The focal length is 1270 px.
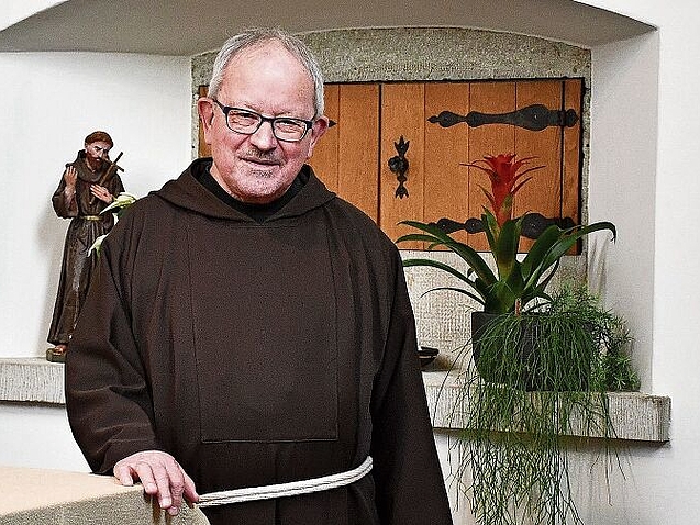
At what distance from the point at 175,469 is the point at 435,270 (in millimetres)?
2046

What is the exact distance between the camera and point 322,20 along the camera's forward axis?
3.38 m

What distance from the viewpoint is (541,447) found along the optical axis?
273cm

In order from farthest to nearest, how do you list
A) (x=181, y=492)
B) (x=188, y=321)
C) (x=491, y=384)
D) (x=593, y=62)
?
(x=593, y=62), (x=491, y=384), (x=188, y=321), (x=181, y=492)

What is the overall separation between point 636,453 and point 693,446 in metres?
0.13

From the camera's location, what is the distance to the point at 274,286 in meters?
1.89

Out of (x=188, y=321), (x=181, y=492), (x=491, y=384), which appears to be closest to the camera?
(x=181, y=492)

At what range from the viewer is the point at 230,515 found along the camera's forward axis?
71.0 inches

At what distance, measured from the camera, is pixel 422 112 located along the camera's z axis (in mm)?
3416

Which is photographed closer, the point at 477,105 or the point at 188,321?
the point at 188,321

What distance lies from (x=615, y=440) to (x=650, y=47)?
35.4 inches

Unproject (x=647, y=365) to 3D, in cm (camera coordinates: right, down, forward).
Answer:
(68, 23, 290)

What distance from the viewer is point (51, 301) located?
353 cm

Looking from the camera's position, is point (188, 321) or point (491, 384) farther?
point (491, 384)

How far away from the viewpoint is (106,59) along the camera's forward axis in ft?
11.7

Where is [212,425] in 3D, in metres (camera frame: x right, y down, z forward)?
(-0.19, 0.23, 1.80)

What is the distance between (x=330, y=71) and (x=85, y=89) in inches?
26.9

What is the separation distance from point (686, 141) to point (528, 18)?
0.55 m

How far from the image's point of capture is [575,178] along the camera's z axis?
330 cm

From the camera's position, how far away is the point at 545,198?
331cm

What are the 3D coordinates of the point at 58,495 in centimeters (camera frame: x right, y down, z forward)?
(-27, 21, 117)

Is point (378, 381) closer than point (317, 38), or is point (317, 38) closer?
point (378, 381)

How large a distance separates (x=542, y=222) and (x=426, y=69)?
0.51 meters
